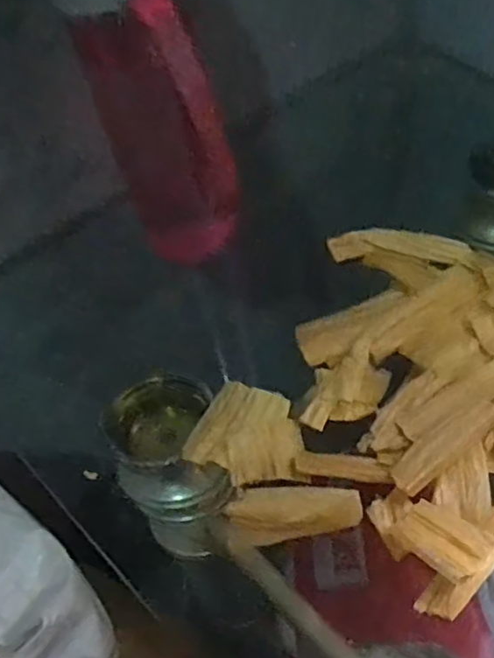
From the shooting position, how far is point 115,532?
1.756ft

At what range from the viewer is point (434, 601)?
0.315 m

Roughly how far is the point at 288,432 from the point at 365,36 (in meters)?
0.388

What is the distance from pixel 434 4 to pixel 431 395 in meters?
0.377

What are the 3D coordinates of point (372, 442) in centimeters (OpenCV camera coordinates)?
(7.4, 6.7, 38.3)

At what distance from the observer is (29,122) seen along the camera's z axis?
54.8 centimetres

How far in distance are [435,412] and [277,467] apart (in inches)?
3.81

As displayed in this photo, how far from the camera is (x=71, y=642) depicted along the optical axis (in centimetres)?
41.5

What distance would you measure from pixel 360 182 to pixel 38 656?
0.492 metres

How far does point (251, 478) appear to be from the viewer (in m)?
0.384

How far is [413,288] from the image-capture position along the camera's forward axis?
1.484ft

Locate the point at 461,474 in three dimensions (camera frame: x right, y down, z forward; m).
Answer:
(0.118, 0.080, 0.352)

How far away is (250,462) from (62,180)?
0.967 feet

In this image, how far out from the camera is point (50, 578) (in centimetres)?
43.8

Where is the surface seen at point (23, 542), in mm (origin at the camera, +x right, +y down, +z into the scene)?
(-145, 144, 455)

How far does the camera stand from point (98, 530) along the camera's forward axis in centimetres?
52.4

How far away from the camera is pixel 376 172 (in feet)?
2.212

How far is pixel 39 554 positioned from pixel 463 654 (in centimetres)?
35.3
